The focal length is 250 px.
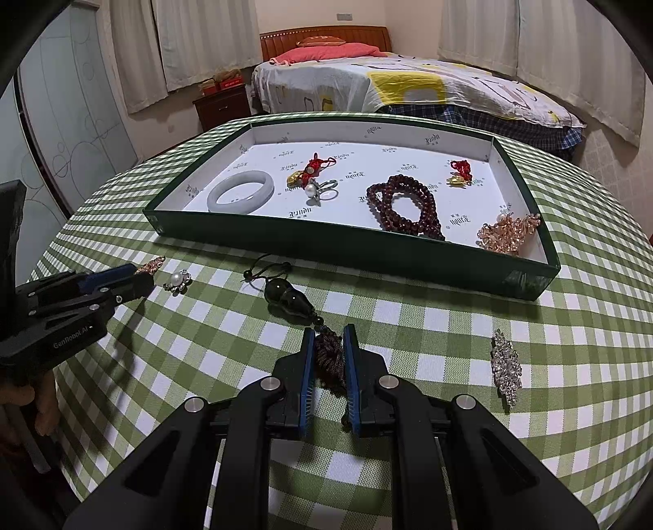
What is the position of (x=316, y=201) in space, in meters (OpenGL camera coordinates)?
(-0.012, 0.061, -0.208)

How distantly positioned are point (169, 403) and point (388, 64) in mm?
1013

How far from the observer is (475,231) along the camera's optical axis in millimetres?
169

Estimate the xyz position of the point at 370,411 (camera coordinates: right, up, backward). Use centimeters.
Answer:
(1.2, -4.2, -6.6)

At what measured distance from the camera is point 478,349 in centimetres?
11.5

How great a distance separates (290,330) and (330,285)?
3.7cm

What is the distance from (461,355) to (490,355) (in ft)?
0.061

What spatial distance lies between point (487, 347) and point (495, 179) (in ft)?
0.649

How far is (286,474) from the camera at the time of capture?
8.6 centimetres

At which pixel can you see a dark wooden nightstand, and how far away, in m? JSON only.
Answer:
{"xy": [222, 106], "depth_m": 1.622}

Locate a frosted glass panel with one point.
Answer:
[69, 122]

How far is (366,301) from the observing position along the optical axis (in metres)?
0.143

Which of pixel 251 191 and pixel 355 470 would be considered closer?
pixel 355 470

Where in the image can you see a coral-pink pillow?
[326, 53]

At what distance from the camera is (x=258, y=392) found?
0.070 metres

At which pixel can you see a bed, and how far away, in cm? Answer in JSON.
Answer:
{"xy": [408, 85], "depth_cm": 44.5}

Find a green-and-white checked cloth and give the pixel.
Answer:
(591, 326)

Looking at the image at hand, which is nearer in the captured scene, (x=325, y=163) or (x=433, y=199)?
(x=433, y=199)

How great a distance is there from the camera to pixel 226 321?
0.468 ft

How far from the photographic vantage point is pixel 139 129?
5.287 feet

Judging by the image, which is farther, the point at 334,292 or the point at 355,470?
the point at 334,292

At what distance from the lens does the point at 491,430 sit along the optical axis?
0.160 feet
